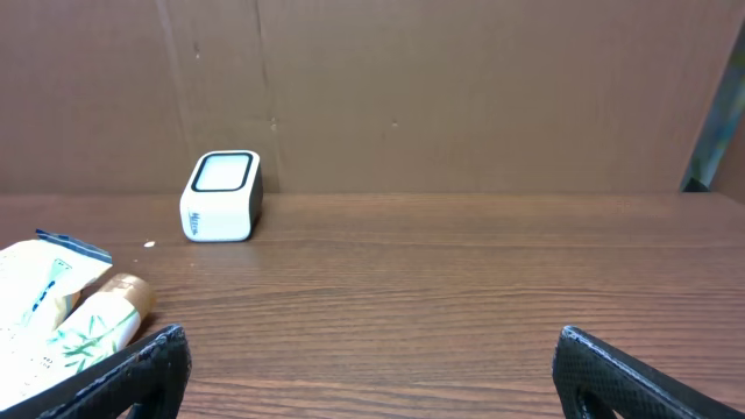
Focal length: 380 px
A gripper starting at the camera moves straight at a fixed speed. Which of the small white bottle @ x=97, y=331 or the white barcode scanner takes less time to reach?
the small white bottle

Suppose a bug flipped the camera feed horizontally. Would the small white bottle @ x=97, y=331 then show up to the left or right of the white barcode scanner?
right

Suppose a sound pulse were emitted from the camera. Which would it hit later, the white barcode scanner or the small white bottle @ x=97, y=331?
the white barcode scanner

Suppose someone mistakenly exchanged the positions of the white barcode scanner and the small white bottle @ x=97, y=331. Would the small white bottle @ x=97, y=331 end up on the right or left of the white barcode scanner from this camera's view?
right

If the photo were read like a map with north at the top, which of the white barcode scanner or the small white bottle @ x=97, y=331 would be further south?
the small white bottle

